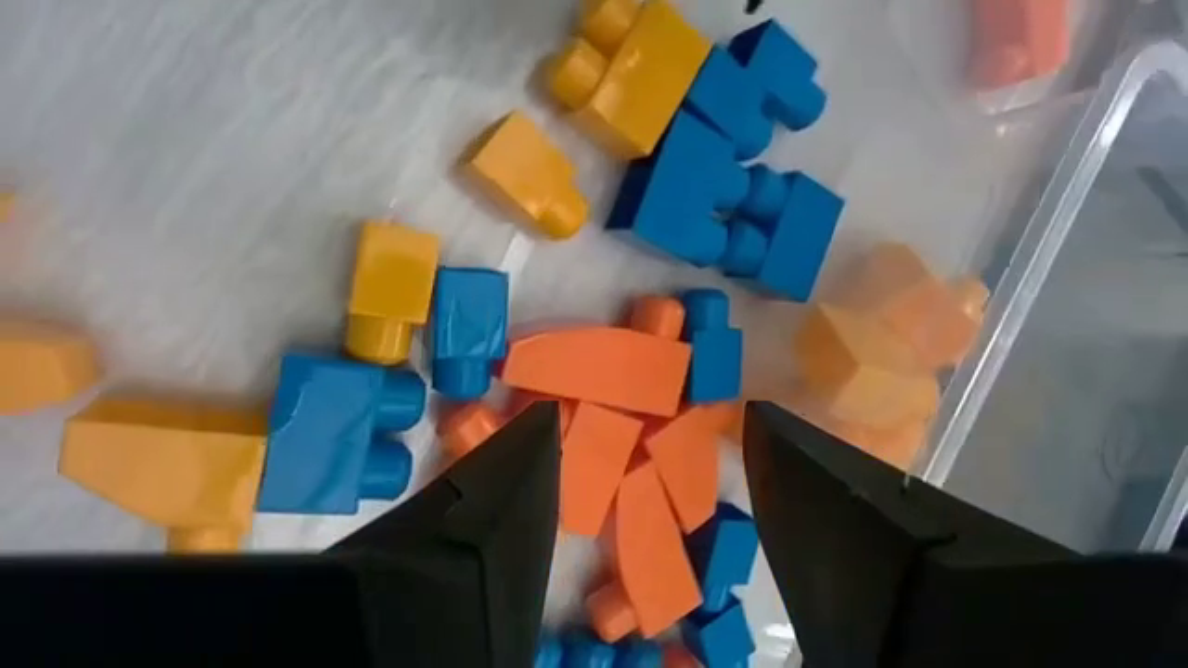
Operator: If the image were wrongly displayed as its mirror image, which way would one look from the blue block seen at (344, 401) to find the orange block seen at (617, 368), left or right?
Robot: left
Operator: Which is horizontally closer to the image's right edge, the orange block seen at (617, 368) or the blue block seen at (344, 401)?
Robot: the orange block
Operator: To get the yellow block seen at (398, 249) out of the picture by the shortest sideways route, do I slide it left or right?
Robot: left
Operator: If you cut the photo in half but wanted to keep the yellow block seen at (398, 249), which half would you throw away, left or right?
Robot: right
